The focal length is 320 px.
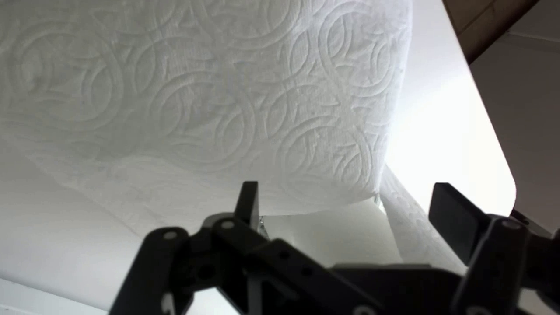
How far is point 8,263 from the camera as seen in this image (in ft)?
0.727

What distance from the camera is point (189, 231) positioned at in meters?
0.257

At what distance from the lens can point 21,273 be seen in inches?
8.99

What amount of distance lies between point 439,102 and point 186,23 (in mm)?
227

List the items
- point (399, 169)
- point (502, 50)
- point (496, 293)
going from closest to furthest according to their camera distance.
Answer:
point (496, 293) → point (399, 169) → point (502, 50)

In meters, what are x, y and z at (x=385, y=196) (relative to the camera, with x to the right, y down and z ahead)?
(0.065, 0.024, 0.202)

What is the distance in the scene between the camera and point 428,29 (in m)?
0.251

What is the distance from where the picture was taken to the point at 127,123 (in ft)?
0.620

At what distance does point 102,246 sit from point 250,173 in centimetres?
13.5

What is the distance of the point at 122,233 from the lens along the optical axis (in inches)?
9.44

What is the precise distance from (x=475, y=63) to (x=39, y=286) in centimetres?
131.0

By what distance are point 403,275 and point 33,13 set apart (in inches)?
8.05

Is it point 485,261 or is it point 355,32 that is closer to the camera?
point 485,261

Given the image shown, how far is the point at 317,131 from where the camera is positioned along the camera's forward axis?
18.9 cm

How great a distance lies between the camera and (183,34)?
17.2 centimetres

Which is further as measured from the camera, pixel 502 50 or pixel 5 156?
pixel 502 50

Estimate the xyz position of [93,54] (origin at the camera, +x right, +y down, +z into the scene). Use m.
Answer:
(-0.100, -0.055, 0.171)
